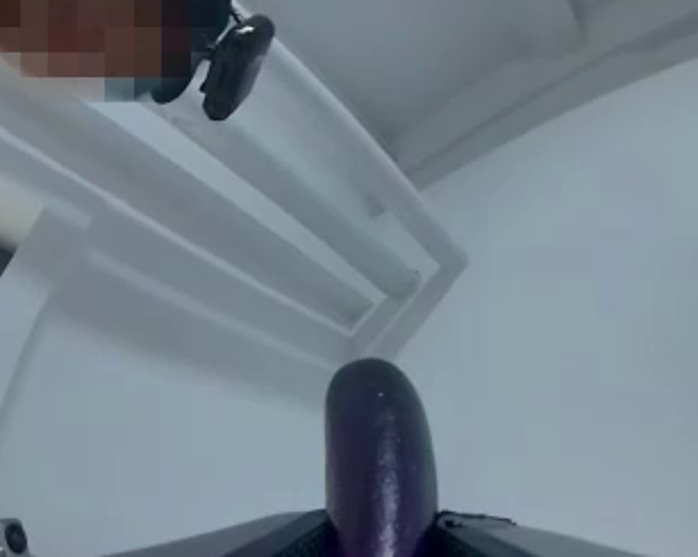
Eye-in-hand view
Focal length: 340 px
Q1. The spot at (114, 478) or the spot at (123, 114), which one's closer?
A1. The spot at (114, 478)

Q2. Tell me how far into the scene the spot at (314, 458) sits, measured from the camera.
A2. About 0.912 m

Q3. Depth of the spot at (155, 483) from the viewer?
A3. About 0.624 m

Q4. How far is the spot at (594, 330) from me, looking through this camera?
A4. About 0.583 m

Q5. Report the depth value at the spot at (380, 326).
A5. About 1.070 m

